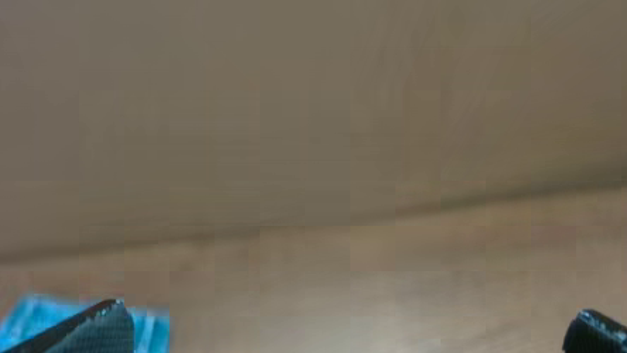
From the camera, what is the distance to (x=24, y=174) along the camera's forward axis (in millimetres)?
664

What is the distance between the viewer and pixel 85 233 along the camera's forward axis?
30.40 inches

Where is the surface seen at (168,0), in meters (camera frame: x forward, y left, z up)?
(0.508, 0.157, 0.192)

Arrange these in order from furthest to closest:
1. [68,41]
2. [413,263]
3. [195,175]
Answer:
[413,263], [195,175], [68,41]

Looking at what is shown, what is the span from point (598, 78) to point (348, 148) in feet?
1.393

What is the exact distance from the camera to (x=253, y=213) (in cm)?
80.4

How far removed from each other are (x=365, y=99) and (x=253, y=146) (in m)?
0.178

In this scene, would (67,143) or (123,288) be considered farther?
(123,288)

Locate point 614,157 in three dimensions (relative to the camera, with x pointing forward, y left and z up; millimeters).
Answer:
(874, -610, 38)

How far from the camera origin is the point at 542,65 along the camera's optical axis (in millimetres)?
661

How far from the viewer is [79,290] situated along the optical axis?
0.751 m

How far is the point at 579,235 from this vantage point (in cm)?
86.7

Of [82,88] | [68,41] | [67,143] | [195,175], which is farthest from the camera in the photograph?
[195,175]

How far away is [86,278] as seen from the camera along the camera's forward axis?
0.767 m

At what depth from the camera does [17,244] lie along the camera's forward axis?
2.524 feet

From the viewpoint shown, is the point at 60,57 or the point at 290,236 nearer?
the point at 60,57

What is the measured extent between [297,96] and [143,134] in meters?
0.215

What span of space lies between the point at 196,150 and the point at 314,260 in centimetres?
28.2

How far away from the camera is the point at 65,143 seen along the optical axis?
0.634 m

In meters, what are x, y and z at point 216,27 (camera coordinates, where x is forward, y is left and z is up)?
(0.539, 0.111, 0.173)

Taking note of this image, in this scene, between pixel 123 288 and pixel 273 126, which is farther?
pixel 123 288

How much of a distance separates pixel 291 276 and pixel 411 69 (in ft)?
1.283

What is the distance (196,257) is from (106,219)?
0.155 m
